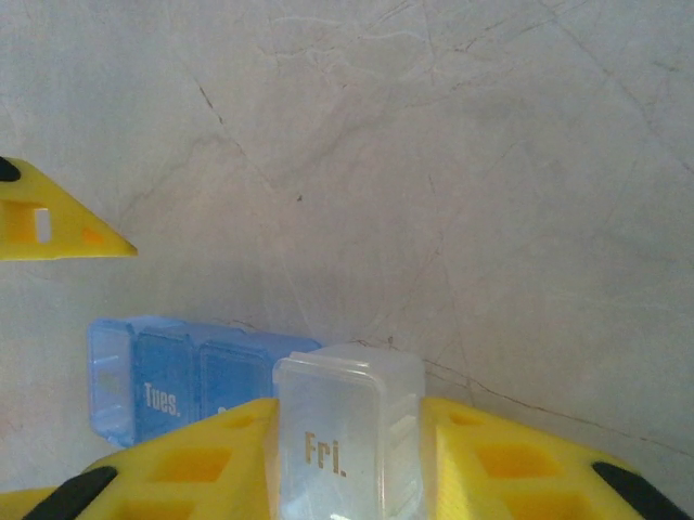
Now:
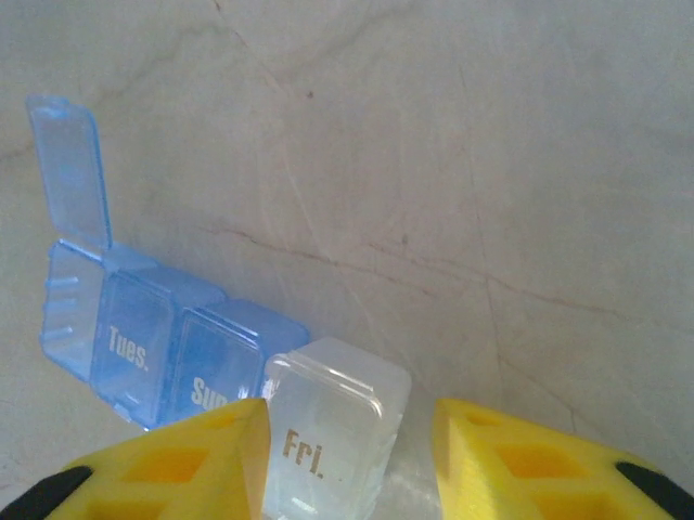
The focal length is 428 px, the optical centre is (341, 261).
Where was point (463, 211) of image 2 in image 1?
[441, 313]
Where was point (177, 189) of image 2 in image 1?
[194, 281]
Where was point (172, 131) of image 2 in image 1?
[189, 229]
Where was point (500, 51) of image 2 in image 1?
[464, 159]
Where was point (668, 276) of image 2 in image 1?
[648, 390]
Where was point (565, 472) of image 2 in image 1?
on the gripper
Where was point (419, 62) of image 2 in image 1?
[391, 169]
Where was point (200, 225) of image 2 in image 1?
[214, 315]
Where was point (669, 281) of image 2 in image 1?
[650, 394]
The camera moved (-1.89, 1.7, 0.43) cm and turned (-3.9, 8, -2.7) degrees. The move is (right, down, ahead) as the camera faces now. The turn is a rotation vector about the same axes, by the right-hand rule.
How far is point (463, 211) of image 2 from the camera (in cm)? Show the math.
Same point in image 1: (441, 313)
Lens distortion: small
With the camera's turn undone = (441, 313) rotated by (3.9, -8, 2.7) degrees = (377, 286)
Parallax in x = 377 - 463 = -86 px
Pixels from centre = 377 - 341 = 36 px
Depth = (focal length * move right - pixels from centre * move ahead) / parallax = (428 * (-1.89) - 36 * 0.43) / (-86) = (-808.92 - 15.48) / (-86) = -824.4 / (-86) = 9.6 cm
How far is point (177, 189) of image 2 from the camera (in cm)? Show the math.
Same point in image 1: (194, 281)
Lens distortion: small
With the camera's turn undone = (194, 281) rotated by (3.9, -8, 2.7) degrees = (123, 243)
Parallax in x = 123 - 177 = -54 px
Pixels from centre = 123 - 341 = -218 px
Depth = (focal length * move right - pixels from centre * move ahead) / parallax = (428 * (-1.89) - (-218) * 0.43) / (-54) = (-808.92 - (-93.74)) / (-54) = -715.18 / (-54) = 13.2 cm
